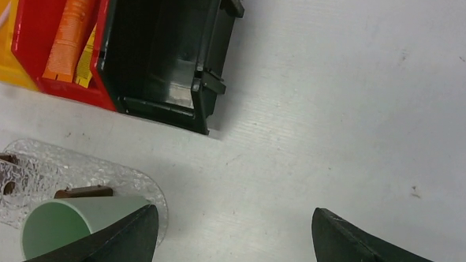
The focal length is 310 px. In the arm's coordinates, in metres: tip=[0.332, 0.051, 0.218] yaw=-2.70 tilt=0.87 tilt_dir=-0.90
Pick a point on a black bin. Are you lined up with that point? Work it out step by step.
Black bin: at (166, 37)
Spot straight below the gripper: (285, 187)
Offset right in the image: about -0.148 m
Offset up in the image: about 0.181 m
Image right, in the arm's axes = (cos(yaw), sin(yaw)) = (cos(-2.70), sin(-2.70)) = (-0.904, -0.427)
Image up, in the arm's axes = (-sin(yaw), cos(yaw)) = (0.427, -0.904)
Move = offset right * image right + offset up * image up = -0.148 * (-0.904, -0.427) + 0.181 * (0.427, -0.904) = (0.211, -0.100) m
Target = tip + move = (0.332, 0.051) + (0.211, -0.100) = (0.543, -0.049) m
Distance to move = sqrt(0.211^2 + (-0.100)^2) = 0.233 m
Lined up (within 0.02 m)? 0.233 >= 0.02, so no
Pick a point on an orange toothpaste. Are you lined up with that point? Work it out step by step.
Orange toothpaste: at (66, 47)
Spot straight below the gripper: (285, 187)
Offset right in the image: about -0.261 m
Offset up in the image: about 0.166 m
Image right, in the arm's axes = (cos(yaw), sin(yaw)) = (cos(-2.70), sin(-2.70)) = (-0.904, -0.427)
Image up, in the arm's axes = (-sin(yaw), cos(yaw)) = (0.427, -0.904)
Move = offset right * image right + offset up * image up = -0.261 * (-0.904, -0.427) + 0.166 * (0.427, -0.904) = (0.307, -0.039) m
Target = tip + move = (0.332, 0.051) + (0.307, -0.039) = (0.639, 0.012) m
Distance to move = sqrt(0.307^2 + (-0.039)^2) = 0.309 m
Lined up (within 0.02 m)? 0.309 >= 0.02, so no
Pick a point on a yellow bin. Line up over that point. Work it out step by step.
Yellow bin: at (5, 69)
Spot straight below the gripper: (285, 187)
Offset right in the image: about -0.365 m
Offset up in the image: about 0.149 m
Image right, in the arm's axes = (cos(yaw), sin(yaw)) = (cos(-2.70), sin(-2.70)) = (-0.904, -0.427)
Image up, in the arm's axes = (-sin(yaw), cos(yaw)) = (0.427, -0.904)
Move = offset right * image right + offset up * image up = -0.365 * (-0.904, -0.427) + 0.149 * (0.427, -0.904) = (0.394, 0.021) m
Target = tip + move = (0.332, 0.051) + (0.394, 0.021) = (0.726, 0.072) m
Distance to move = sqrt(0.394^2 + 0.021^2) = 0.395 m
Lined up to begin with (within 0.02 m)? 0.395 >= 0.02, so no
